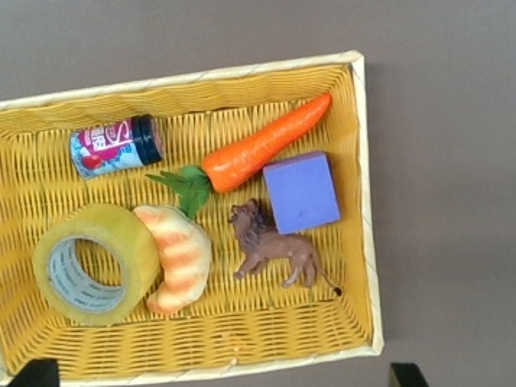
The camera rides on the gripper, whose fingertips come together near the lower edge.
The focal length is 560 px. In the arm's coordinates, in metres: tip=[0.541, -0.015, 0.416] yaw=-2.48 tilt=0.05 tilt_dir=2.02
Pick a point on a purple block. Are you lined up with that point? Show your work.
Purple block: at (299, 184)
Where the gripper would land: (255, 170)
Gap right in the picture ≈ 0.041 m
Gap up in the picture ≈ -0.009 m
Picture right, in the arm's axes = (cos(yaw), sin(yaw)) = (cos(-2.48), sin(-2.48)) = (-0.789, -0.614)
Picture up, in the arm's axes = (-sin(yaw), cos(yaw)) = (0.614, -0.789)
Move = gap right × picture right + gap up × picture up = 0.041 × (-0.789, -0.614) + (-0.009) × (0.614, -0.789) = (-0.038, -0.018) m
Goal = tip + move = (0.541, -0.015) + (-0.038, -0.018) = (0.503, -0.033) m
Length of the move = √((-0.038)² + (-0.018)²) = 0.042 m
Lined up (within 0.02 m)? 0.042 ≥ 0.02, so no
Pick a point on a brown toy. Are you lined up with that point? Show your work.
Brown toy: at (258, 236)
Where the gripper would land: (255, 170)
Gap right in the picture ≈ 0.002 m
Gap up in the picture ≈ -0.066 m
Picture right, in the arm's axes = (cos(yaw), sin(yaw)) = (cos(-2.48), sin(-2.48)) = (-0.789, -0.614)
Picture up, in the arm's axes = (-sin(yaw), cos(yaw)) = (0.614, -0.789)
Move = gap right × picture right + gap up × picture up = 0.002 × (-0.789, -0.614) + (-0.066) × (0.614, -0.789) = (-0.042, 0.051) m
Goal = tip + move = (0.541, -0.015) + (-0.042, 0.051) = (0.499, 0.036) m
Length of the move = √((-0.042)² + 0.051²) = 0.066 m
Lined up (within 0.02 m)? 0.066 ≥ 0.02, so no
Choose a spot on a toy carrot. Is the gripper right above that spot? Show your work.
Toy carrot: at (229, 166)
Where the gripper would land: (255, 170)
Gap right in the picture ≈ -0.025 m
Gap up in the picture ≈ 0.005 m
Picture right, in the arm's axes = (cos(yaw), sin(yaw)) = (cos(-2.48), sin(-2.48)) = (-0.789, -0.614)
Picture up, in the arm's axes = (-sin(yaw), cos(yaw)) = (0.614, -0.789)
Move = gap right × picture right + gap up × picture up = -0.025 × (-0.789, -0.614) + 0.005 × (0.614, -0.789) = (0.023, 0.011) m
Goal = tip + move = (0.541, -0.015) + (0.023, 0.011) = (0.564, -0.004) m
Length of the move = √(0.023² + 0.011²) = 0.025 m
Lined up (within 0.02 m)? 0.025 ≥ 0.02, so no
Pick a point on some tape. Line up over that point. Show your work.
Tape: at (71, 292)
Where the gripper would land: (255, 170)
Gap right in the picture ≈ -0.186 m
Gap up in the picture ≈ -0.120 m
Picture right, in the arm's axes = (cos(yaw), sin(yaw)) = (cos(-2.48), sin(-2.48)) = (-0.789, -0.614)
Picture up, in the arm's axes = (-sin(yaw), cos(yaw)) = (0.614, -0.789)
Move = gap right × picture right + gap up × picture up = -0.186 × (-0.789, -0.614) + (-0.120) × (0.614, -0.789) = (0.073, 0.209) m
Goal = tip + move = (0.541, -0.015) + (0.073, 0.209) = (0.614, 0.194) m
Length of the move = √(0.073² + 0.209²) = 0.221 m
Lined up to begin with (within 0.02 m)? 0.221 ≥ 0.02, so no
